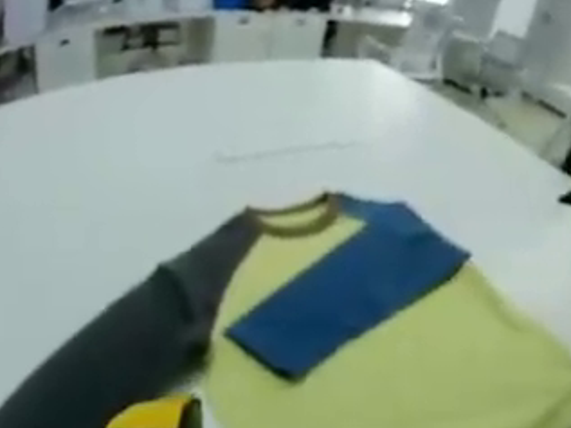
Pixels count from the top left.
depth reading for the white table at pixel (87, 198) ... 530mm.
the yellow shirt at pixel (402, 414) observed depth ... 289mm.
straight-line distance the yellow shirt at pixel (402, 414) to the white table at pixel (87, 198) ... 511mm.
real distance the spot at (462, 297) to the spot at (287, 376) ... 229mm.
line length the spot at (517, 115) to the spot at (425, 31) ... 1974mm.
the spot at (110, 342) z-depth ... 339mm.
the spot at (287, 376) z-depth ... 322mm.
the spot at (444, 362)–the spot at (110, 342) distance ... 334mm.
